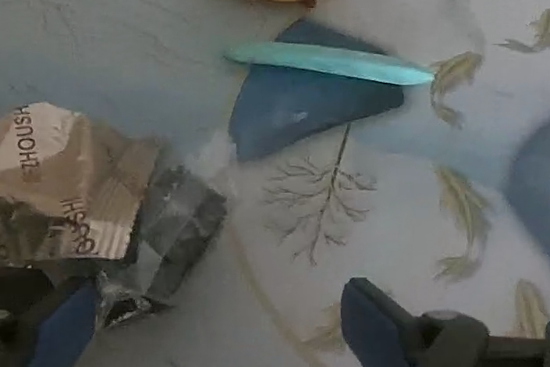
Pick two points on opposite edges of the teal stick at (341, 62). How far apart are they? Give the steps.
Physical size ≈ 9.4 cm
Endpoints: (231, 47), (434, 75)
Size in pixels = √((434 − 231)² + (75 − 47)²) = 205 px
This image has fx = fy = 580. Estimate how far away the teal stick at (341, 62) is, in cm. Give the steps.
Depth = focal length × physical size / size in pixels = 580 × 9.4 / 205 = 26.6 cm
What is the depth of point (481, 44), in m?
0.265
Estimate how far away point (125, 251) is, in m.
0.159
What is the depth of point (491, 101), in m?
0.242
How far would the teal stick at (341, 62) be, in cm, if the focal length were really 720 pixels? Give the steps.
Depth = focal length × physical size / size in pixels = 720 × 9.4 / 205 = 33.0 cm
